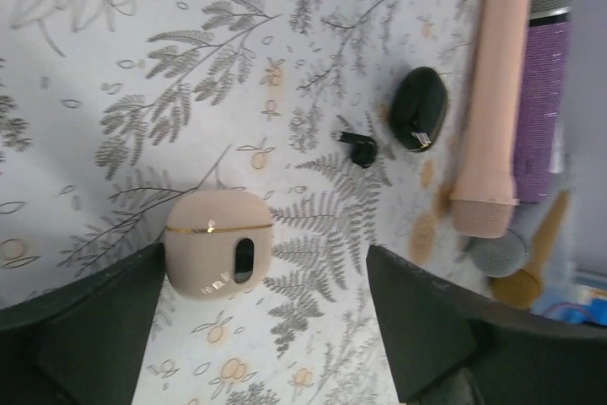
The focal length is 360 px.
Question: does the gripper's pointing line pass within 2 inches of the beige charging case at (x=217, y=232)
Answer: yep

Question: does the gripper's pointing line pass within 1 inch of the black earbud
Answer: nope

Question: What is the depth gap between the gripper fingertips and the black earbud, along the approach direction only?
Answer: 3.4 inches

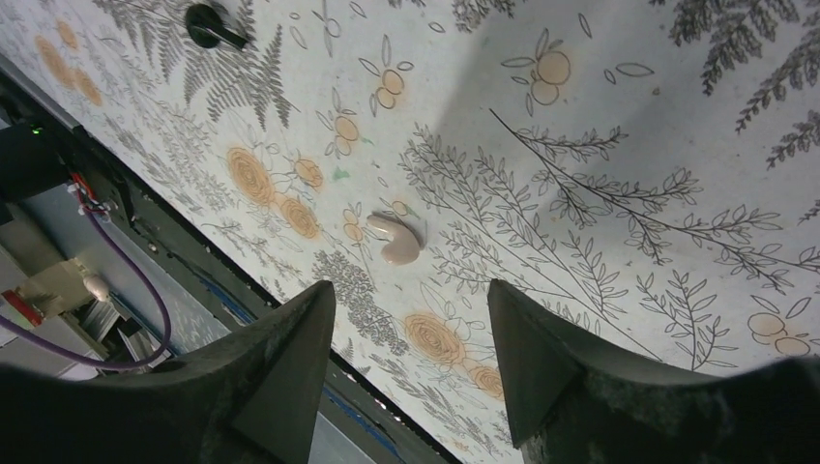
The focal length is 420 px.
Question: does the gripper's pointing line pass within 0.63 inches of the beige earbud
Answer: nope

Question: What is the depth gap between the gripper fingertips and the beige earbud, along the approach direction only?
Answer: 1.8 inches

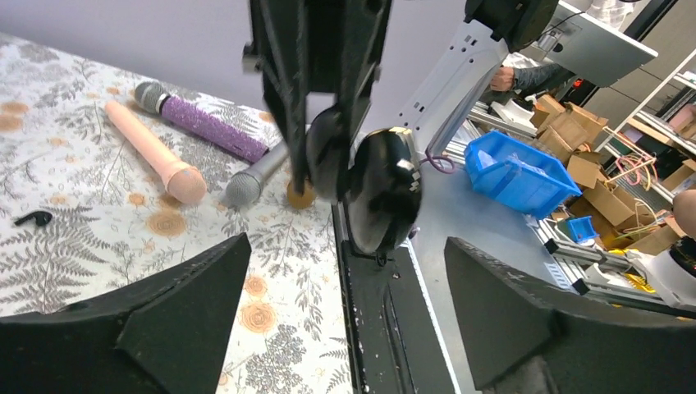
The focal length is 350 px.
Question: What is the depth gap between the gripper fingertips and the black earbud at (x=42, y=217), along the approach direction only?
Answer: 5.9 inches

